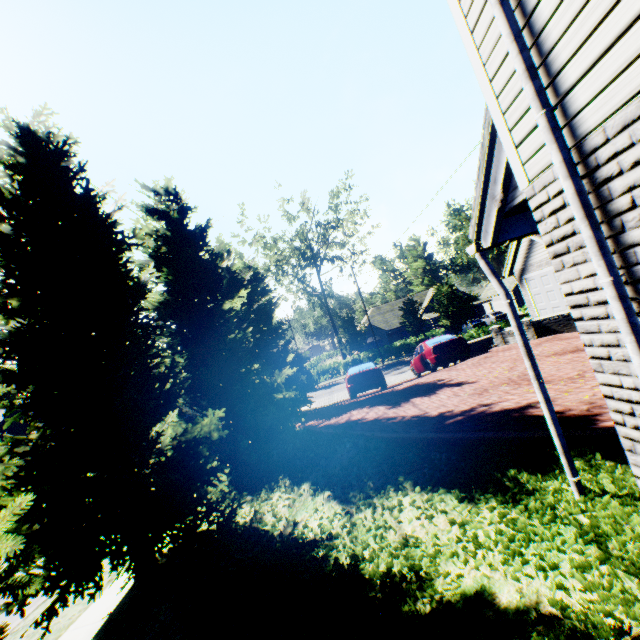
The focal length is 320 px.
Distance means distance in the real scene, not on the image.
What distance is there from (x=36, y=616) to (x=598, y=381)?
40.8 feet

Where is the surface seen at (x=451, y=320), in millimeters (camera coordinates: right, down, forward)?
(10697, 41, 26031)

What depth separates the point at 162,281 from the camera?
1024 cm

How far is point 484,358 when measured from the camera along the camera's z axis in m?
13.0

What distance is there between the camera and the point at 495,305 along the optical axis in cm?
5469

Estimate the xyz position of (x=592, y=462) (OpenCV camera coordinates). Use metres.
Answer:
(3.73, 1.95, 4.38)

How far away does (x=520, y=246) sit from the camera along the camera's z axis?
18750 mm

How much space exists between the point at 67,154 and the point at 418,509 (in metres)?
9.33

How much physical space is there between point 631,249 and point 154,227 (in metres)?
11.8

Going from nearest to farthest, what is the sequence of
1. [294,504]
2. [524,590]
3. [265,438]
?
[524,590], [294,504], [265,438]

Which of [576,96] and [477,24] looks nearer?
[576,96]

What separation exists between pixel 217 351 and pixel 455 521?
8.03 m

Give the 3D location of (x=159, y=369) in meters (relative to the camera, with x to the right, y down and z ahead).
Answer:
(-3.43, 1.06, 6.83)

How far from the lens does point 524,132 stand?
2.73 m

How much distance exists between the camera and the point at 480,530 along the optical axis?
4012 mm

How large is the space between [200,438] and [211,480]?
39.9 inches

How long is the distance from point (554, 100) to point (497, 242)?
1.77 m

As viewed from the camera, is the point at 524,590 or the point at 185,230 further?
the point at 185,230

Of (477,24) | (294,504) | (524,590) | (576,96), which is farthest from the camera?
(294,504)

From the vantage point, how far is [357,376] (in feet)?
50.5

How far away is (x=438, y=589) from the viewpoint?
3484 millimetres

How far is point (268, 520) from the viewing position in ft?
21.2
